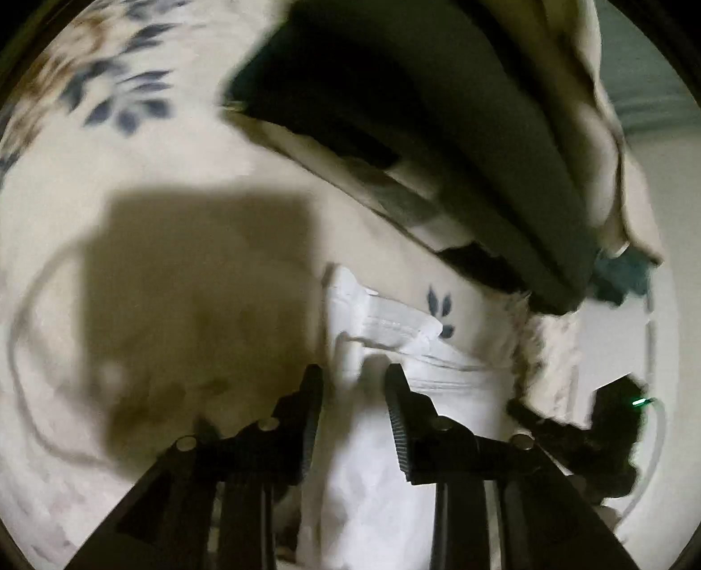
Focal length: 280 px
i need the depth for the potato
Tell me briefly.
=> No potato in view, so I can't say.
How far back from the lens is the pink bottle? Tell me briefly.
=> I don't see the pink bottle anywhere in the frame.
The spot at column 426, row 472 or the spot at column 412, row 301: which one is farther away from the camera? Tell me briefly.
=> The more distant is the spot at column 412, row 301.
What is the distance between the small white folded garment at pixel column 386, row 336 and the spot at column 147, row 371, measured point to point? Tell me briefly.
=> Looks like 11.4cm.
